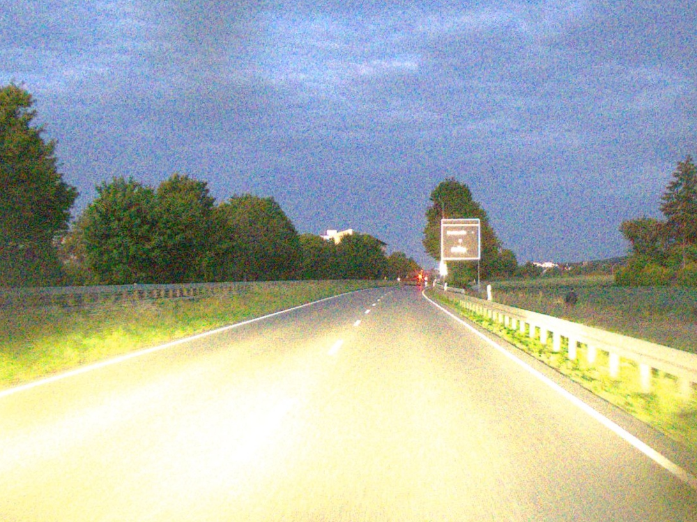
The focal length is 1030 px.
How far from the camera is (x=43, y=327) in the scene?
1849 cm

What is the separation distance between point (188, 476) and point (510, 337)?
18866 mm

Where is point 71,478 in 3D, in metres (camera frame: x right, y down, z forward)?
(-2.06, 1.55, 7.88)

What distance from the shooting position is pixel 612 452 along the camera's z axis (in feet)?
29.6

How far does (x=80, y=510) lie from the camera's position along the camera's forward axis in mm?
6729

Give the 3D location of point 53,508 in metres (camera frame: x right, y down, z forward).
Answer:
(-1.91, 1.54, 6.85)

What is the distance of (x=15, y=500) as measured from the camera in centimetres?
720

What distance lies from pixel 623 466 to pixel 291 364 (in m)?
9.98

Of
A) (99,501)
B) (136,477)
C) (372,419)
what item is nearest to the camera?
(99,501)

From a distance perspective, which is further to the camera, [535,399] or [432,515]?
[535,399]

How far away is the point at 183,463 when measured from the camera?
8455mm

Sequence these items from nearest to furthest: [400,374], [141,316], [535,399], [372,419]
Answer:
[372,419], [535,399], [400,374], [141,316]

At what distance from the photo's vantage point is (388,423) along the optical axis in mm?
10762

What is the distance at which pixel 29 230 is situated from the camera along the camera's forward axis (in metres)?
58.0

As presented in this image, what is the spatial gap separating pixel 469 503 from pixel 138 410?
5.75m

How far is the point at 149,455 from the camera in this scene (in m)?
8.84

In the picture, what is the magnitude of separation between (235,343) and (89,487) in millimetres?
15412

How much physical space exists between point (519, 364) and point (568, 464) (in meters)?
10.1

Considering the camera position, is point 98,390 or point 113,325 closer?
point 98,390

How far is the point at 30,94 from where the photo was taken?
54.8 metres

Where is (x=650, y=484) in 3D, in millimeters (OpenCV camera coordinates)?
(2264, 1606, 7593)

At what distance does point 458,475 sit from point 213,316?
2390 cm

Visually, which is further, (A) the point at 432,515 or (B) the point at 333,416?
(B) the point at 333,416
